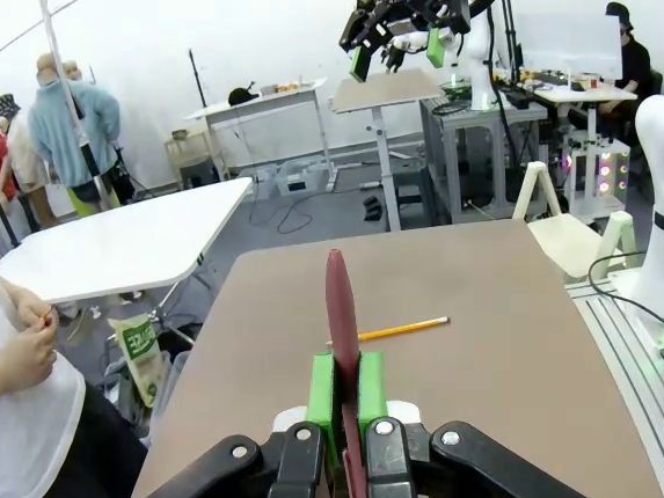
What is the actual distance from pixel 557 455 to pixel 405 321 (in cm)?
29.9

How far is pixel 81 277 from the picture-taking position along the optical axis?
100.7 centimetres

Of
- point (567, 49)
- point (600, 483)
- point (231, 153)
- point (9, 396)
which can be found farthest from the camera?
point (231, 153)

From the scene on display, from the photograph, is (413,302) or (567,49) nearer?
(413,302)

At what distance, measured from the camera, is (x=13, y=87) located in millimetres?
4110

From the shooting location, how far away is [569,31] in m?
1.87

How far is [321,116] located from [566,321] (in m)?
3.56

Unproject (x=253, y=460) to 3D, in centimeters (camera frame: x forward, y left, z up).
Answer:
(9.6, 2.0, -5.3)

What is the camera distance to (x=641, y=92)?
2.08 m

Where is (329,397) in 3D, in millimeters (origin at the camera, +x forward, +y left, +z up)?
(120, 1, -44)

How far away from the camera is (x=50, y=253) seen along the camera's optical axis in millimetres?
1255

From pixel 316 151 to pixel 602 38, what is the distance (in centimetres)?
301.6

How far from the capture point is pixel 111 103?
7.433 feet

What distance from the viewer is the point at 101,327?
2588 mm

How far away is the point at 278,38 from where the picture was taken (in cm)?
379.5

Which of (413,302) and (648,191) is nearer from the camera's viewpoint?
(413,302)

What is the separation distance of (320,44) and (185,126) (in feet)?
5.63

